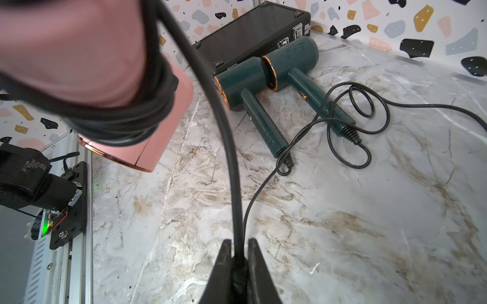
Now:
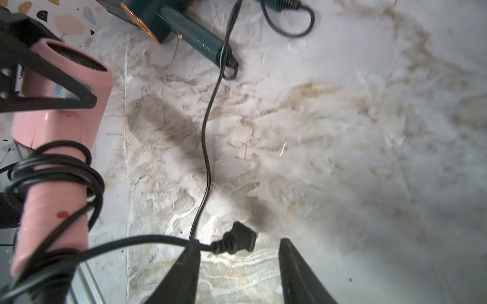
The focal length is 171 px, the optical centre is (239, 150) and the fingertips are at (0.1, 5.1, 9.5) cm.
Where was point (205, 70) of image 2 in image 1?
[261, 153]
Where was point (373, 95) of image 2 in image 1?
[414, 261]
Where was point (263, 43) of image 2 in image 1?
[319, 155]
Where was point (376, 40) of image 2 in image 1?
[424, 208]
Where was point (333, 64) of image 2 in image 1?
[379, 209]
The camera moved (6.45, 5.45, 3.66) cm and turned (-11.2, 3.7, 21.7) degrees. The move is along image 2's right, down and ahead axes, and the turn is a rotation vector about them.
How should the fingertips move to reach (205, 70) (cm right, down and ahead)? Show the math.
Same point in image 1: (261, 153)
Lens distortion: small, but non-square pixels can throw off triangulation
Estimated depth ≈ 28.5 cm
Right of the camera ≈ -5.7 cm
Down from the camera ≈ -12.5 cm
From the fingertips = (right, down, depth) - fingertips = (-5.7, -12.5, 28.5) - (0.1, 5.1, 9.5) = (-5.8, -17.6, 19.0) cm
Between the fingers? no
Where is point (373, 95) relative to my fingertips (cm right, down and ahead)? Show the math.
Same point in image 1: (414, 261)
Lens distortion: small, but non-square pixels can throw off triangulation
Estimated depth ≈ 18.4 cm
Right of the camera ≈ 14.4 cm
Down from the camera ≈ -5.6 cm
From the fingertips = (right, down, depth) - fingertips = (14.4, -5.6, 18.4) - (0.1, 5.1, 9.5) = (14.3, -10.7, 8.9) cm
Between the fingers? no
